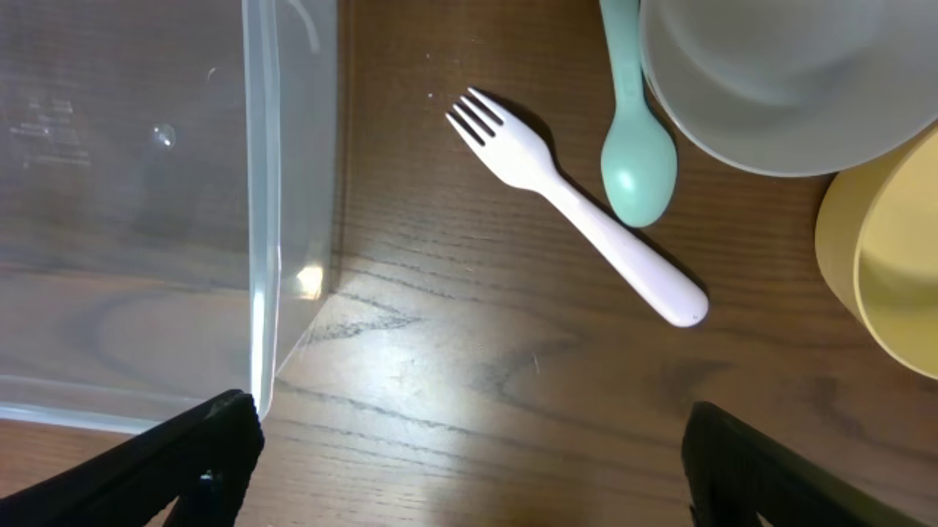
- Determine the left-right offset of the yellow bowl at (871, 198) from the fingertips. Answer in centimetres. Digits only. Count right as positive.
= 15
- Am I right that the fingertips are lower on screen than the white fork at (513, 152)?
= yes
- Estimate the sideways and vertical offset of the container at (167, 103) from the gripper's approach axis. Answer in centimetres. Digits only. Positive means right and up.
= -15, 5
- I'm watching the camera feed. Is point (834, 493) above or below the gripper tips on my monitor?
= below
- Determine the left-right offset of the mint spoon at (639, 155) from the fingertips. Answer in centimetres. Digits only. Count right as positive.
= 8
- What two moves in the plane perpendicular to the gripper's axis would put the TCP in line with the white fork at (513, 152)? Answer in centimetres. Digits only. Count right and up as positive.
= 2, 3
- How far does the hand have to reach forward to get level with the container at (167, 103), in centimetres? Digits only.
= 17
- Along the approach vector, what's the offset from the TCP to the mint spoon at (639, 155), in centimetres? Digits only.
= 14
